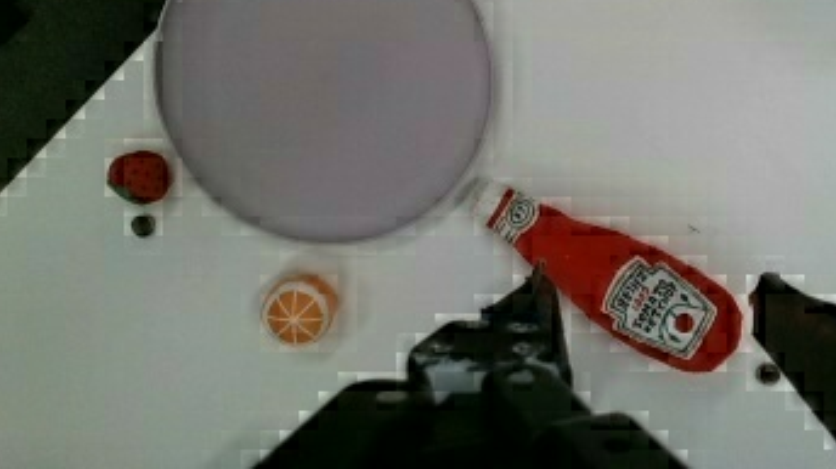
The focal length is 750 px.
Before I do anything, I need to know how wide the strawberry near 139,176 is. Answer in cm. approx. 4.3 centimetres
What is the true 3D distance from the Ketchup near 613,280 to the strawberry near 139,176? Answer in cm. approx. 34.7 centimetres
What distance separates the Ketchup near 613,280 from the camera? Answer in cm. approx. 51.4 centimetres
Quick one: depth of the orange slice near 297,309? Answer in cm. approx. 53.5 centimetres
